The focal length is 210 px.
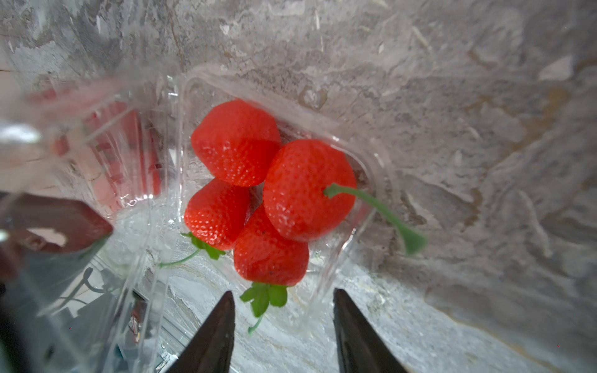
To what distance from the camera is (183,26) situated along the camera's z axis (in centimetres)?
13.1

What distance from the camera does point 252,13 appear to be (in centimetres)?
10.4

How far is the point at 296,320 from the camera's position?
15.2cm

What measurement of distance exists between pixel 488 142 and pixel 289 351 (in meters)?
0.181

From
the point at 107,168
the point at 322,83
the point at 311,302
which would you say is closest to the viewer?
the point at 322,83

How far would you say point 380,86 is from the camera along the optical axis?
0.273 ft

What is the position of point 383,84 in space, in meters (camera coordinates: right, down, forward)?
(0.038, -0.037, 0.082)

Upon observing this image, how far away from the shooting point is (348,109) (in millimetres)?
92

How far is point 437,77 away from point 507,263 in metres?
0.069

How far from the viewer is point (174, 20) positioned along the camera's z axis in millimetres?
134

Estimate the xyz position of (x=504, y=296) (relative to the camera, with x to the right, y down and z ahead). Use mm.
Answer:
(84, 40, 80)

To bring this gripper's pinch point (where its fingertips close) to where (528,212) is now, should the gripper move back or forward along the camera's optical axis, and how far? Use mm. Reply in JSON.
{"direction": "back", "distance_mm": 25}

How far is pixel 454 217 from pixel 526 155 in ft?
0.092

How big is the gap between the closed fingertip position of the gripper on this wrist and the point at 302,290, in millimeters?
48

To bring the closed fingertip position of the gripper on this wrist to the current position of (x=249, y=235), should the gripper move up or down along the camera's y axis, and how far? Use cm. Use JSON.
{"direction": "up", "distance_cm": 2.7}

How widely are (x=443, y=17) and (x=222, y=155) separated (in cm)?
9.3

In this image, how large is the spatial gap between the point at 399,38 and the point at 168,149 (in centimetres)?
17.7

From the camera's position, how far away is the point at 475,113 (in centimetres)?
7.0

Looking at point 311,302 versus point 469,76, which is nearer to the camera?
point 469,76

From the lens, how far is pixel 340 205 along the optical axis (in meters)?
0.086

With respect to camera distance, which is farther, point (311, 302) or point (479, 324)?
point (311, 302)

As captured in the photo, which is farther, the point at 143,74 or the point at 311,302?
the point at 143,74

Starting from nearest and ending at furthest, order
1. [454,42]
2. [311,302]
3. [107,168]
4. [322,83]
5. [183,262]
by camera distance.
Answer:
[454,42], [322,83], [311,302], [107,168], [183,262]

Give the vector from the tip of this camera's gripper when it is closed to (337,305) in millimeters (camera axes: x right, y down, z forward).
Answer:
(21, -3, -8)

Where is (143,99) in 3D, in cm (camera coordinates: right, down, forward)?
(-12.2, -6.7, 17.9)

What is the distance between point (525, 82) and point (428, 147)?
1.14 inches

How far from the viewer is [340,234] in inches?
4.40
